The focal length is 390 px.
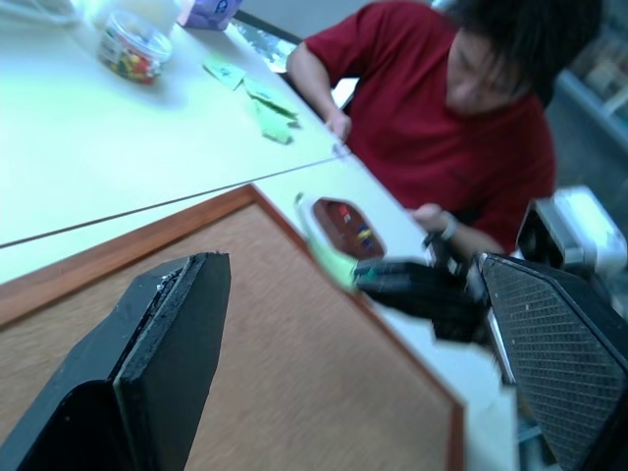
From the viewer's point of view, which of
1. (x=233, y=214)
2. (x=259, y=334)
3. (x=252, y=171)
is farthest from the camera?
(x=252, y=171)

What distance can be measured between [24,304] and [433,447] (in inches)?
11.62

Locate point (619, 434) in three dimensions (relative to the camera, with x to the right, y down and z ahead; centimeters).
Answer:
(4.8, 3.1, 6.0)

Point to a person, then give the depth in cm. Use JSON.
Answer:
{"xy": [442, 117], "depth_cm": 78.8}

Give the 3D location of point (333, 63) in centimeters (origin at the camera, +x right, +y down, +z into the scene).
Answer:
(4.1, -36.3, 80.1)

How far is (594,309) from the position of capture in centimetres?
6.9

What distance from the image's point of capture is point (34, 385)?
16.1 centimetres

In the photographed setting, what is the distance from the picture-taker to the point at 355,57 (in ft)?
2.65

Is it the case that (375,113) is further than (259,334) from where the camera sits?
Yes

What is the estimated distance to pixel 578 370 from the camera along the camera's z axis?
2.67 inches

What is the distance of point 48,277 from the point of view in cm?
19.1

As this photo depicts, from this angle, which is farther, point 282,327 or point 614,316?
point 282,327

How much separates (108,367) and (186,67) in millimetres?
475

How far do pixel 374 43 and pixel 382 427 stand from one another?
0.76m

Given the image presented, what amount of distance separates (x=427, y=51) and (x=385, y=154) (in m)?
0.22

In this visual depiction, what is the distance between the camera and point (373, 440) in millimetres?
267

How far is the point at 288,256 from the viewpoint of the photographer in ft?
1.13

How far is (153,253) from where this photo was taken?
0.803ft
